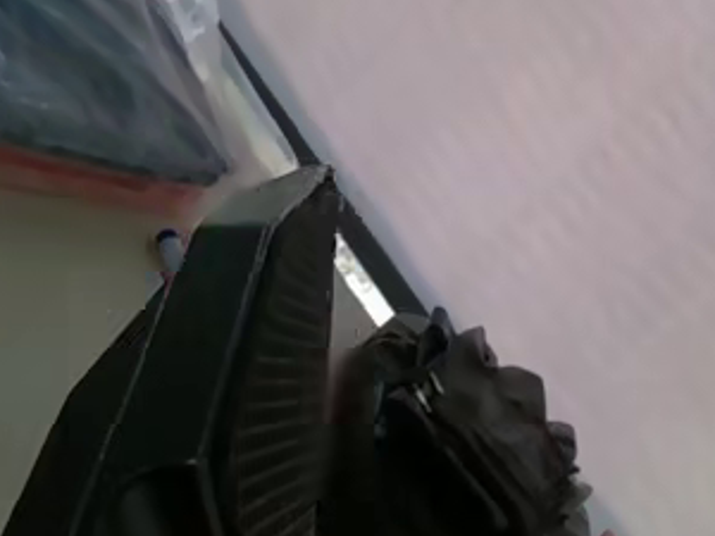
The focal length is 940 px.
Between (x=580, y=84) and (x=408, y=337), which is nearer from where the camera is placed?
(x=408, y=337)

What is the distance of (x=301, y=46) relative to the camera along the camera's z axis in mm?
970

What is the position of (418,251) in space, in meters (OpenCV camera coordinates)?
(0.063, -0.018, 0.947)

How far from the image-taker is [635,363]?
84.1 cm

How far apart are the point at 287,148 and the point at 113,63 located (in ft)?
1.373

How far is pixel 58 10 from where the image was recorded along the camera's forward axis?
0.561 m

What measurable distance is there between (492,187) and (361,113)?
16.0cm

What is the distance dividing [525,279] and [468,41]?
0.235 metres

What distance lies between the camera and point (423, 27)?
895mm

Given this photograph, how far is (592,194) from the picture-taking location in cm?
83.9

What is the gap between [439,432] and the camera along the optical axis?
551 mm

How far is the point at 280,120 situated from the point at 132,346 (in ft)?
3.085

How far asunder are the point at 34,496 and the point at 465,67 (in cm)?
85.1

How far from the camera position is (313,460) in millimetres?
89

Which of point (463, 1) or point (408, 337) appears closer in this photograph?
point (408, 337)

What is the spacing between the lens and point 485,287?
91.9 centimetres

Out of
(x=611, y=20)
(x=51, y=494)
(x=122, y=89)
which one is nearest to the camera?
(x=51, y=494)

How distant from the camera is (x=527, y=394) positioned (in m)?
0.665

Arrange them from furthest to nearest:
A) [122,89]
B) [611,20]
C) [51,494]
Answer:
[611,20] > [122,89] > [51,494]

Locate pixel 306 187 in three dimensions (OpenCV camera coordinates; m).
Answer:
(-0.005, -0.008, 0.091)

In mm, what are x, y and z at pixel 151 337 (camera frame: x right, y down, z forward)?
(-15, 5, 72)

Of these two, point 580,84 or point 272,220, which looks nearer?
point 272,220
